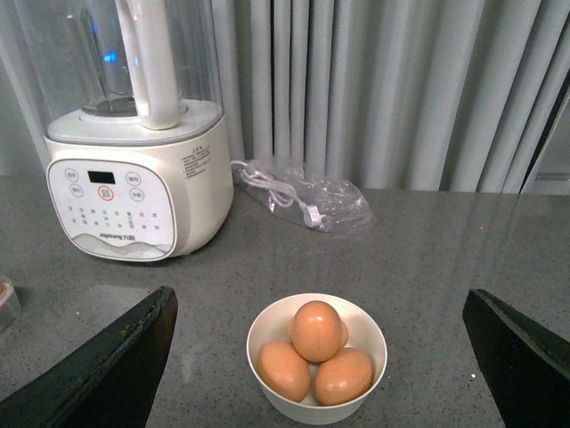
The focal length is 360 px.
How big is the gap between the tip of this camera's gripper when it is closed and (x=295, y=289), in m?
0.34

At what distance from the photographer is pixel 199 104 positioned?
478 millimetres

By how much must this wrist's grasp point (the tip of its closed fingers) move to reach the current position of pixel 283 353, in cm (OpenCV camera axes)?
(-1.0, 9.0, 19.7)

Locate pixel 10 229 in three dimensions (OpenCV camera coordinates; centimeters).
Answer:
(-42.6, 1.6, 54.3)

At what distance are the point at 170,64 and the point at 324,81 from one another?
28.9cm

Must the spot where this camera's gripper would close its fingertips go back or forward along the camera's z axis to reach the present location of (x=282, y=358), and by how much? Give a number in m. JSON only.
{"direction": "forward", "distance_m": 0.193}

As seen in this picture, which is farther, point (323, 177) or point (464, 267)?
point (323, 177)

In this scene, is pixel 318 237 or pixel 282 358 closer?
pixel 282 358

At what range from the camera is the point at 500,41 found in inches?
21.27

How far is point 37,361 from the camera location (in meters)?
0.34

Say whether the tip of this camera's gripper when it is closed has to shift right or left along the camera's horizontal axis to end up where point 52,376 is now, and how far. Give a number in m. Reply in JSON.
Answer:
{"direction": "left", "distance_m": 0.051}

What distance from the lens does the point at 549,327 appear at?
1.251 feet

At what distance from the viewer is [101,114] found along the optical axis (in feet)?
1.38

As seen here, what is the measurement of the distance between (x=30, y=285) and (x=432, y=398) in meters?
0.47

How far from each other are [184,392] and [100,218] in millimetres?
224

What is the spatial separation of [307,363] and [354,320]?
0.06 metres

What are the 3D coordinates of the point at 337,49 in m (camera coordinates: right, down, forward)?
(0.079, -0.262, 0.546)

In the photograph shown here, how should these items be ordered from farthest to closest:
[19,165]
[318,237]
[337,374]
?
[19,165] → [318,237] → [337,374]

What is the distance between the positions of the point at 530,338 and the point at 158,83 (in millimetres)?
373

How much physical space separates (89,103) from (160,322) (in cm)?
44.5

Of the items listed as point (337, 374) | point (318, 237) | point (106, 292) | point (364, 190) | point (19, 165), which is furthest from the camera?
point (19, 165)

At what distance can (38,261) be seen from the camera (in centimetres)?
47.4

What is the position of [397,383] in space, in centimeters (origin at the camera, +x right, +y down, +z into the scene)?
(10.2, 15.1, 32.3)

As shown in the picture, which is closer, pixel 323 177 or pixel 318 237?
pixel 318 237

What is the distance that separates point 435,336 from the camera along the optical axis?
36.9cm

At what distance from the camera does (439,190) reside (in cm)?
70.0

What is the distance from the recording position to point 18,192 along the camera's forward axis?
656mm
